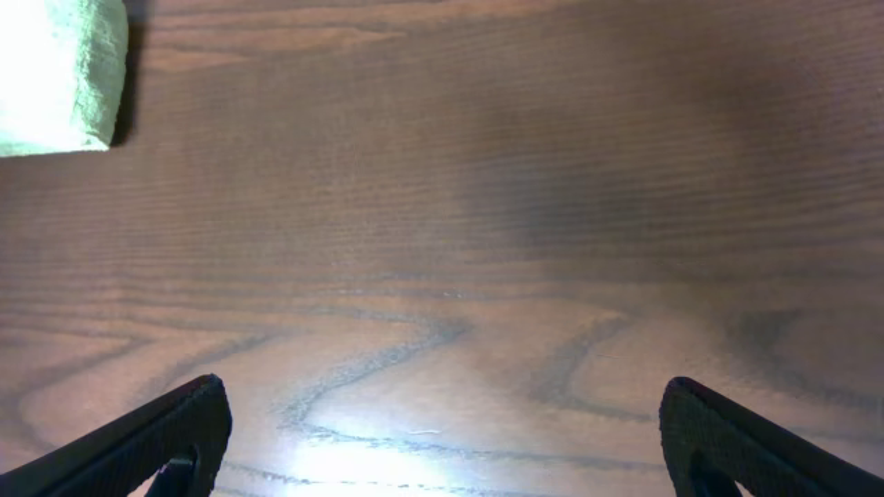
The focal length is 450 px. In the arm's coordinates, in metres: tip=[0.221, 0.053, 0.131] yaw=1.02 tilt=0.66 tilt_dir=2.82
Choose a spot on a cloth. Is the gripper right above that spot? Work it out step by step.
Cloth: at (62, 35)
Where the gripper would land: (485, 371)
Error right in the image ≈ -0.249 m
Error up in the image ≈ 0.193 m
Image right, in the arm's axes = (cos(yaw), sin(yaw)) = (cos(1.02), sin(1.02)) = (0.523, 0.852)
Image up, in the arm's axes = (-sin(yaw), cos(yaw)) = (-0.852, 0.523)
Move = error right × image right + error up × image up = -0.249 × (0.523, 0.852) + 0.193 × (-0.852, 0.523) = (-0.295, -0.111) m
Goal = tip + move = (0.221, 0.053) + (-0.295, -0.111) = (-0.074, -0.058) m
Distance to move = √((-0.295)² + (-0.111)²) = 0.315 m
Lined up (within 0.02 m)? 0.315 ≥ 0.02, so no
